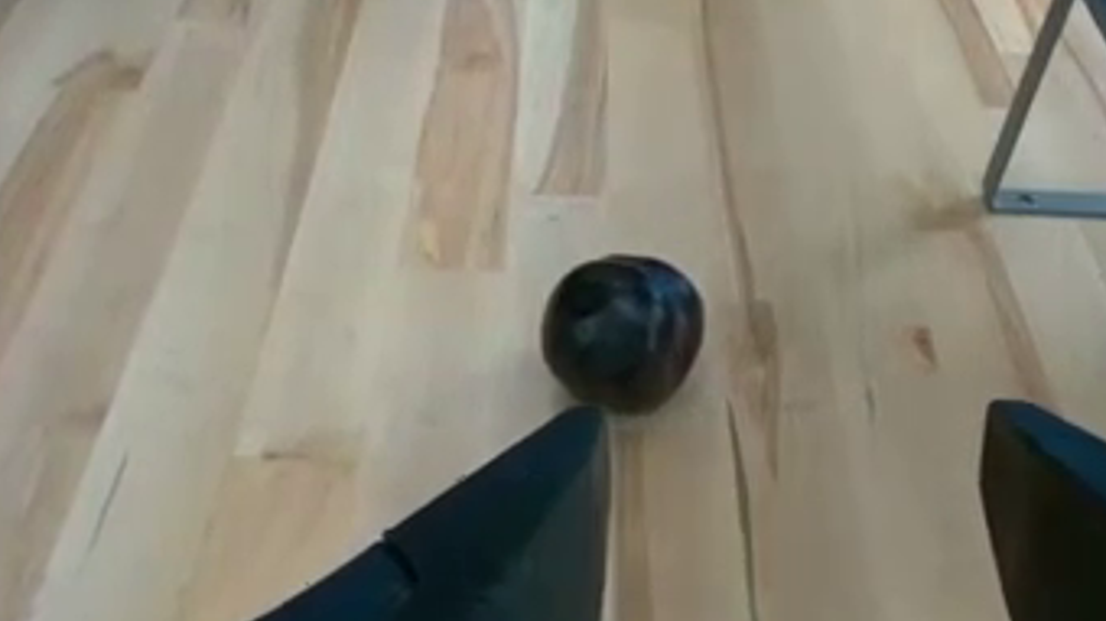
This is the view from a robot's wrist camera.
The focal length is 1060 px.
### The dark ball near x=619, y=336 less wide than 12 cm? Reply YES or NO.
YES.

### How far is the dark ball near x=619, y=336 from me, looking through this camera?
That's 0.362 m.

